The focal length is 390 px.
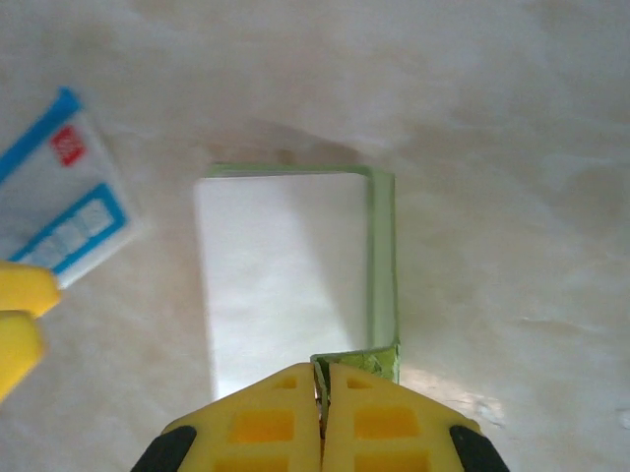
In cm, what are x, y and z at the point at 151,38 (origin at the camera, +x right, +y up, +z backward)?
(-7.9, 9.8, -18.6)

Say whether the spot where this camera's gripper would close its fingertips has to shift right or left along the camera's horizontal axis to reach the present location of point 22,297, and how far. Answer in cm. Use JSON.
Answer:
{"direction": "left", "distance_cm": 12.2}

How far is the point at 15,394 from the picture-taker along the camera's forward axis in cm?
26.1

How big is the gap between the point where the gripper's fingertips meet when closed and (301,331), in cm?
6.5

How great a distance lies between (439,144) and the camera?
0.507ft

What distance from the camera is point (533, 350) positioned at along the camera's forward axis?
6.17 inches

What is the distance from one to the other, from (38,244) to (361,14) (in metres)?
0.214

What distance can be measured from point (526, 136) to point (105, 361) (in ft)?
0.815

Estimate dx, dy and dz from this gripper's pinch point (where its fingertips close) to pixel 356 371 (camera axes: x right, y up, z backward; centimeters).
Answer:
(0.9, 0.6, 0.8)

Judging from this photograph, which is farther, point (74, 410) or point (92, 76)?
point (74, 410)

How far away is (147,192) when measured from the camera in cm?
20.1

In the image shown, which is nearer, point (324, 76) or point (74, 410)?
point (324, 76)

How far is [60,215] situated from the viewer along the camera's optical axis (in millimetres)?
216

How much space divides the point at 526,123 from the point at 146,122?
173 mm

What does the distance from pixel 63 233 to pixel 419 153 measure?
0.197m

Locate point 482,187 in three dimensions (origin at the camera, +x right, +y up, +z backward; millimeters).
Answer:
(66, 21, -152)

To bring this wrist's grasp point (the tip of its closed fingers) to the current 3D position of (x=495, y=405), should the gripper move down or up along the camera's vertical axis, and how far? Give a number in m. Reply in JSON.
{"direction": "down", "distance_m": 0.036}

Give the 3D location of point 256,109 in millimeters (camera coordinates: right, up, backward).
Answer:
(-27, 59, -175)

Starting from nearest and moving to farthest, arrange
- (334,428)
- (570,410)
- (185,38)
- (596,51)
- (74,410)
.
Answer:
(334,428) < (596,51) < (570,410) < (185,38) < (74,410)

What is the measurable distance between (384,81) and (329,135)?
0.031 meters

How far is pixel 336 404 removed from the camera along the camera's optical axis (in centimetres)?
7.0

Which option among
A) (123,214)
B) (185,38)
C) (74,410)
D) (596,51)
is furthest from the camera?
(74,410)

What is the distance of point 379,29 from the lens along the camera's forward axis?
0.506ft

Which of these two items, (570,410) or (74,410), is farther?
(74,410)

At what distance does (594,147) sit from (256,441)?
14.9cm

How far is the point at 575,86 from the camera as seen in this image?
13.8 cm

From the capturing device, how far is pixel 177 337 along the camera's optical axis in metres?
0.211
